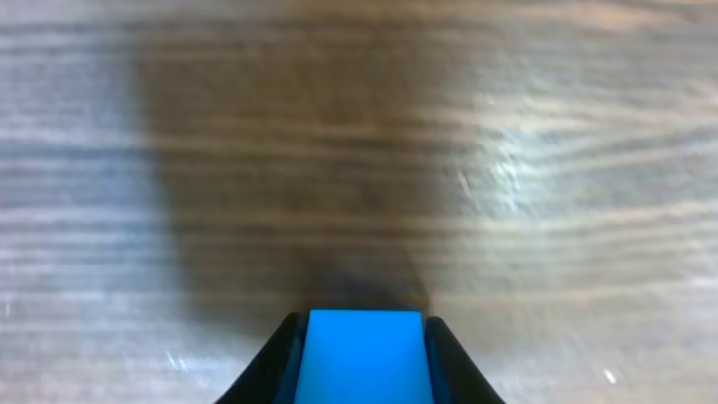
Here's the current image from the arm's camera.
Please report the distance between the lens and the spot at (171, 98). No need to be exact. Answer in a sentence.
Measured from the camera, the spot at (171, 98) is 3 in away.
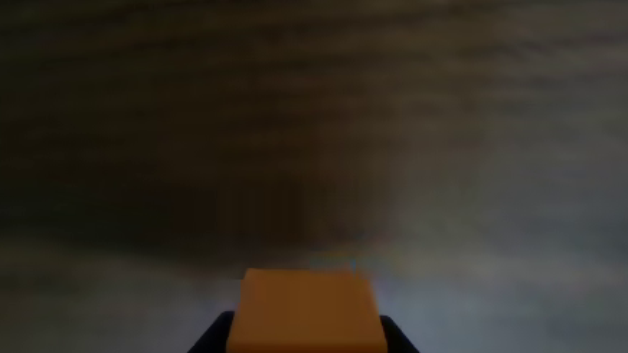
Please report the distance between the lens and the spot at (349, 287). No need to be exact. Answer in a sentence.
Measured from the camera, the spot at (349, 287) is 4 in away.
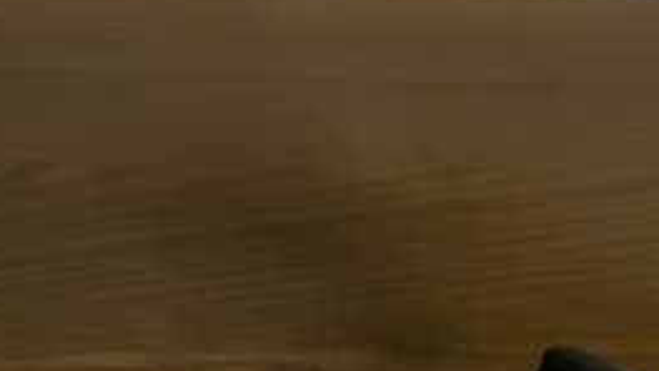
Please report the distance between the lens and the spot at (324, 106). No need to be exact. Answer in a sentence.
Measured from the camera, the spot at (324, 106) is 20 in away.
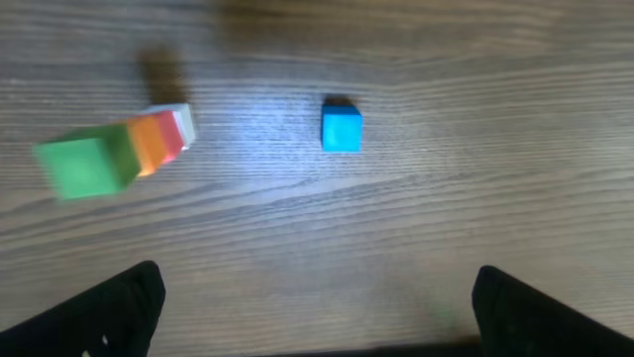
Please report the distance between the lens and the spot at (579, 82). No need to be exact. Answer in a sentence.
Measured from the camera, the spot at (579, 82) is 9 in away.
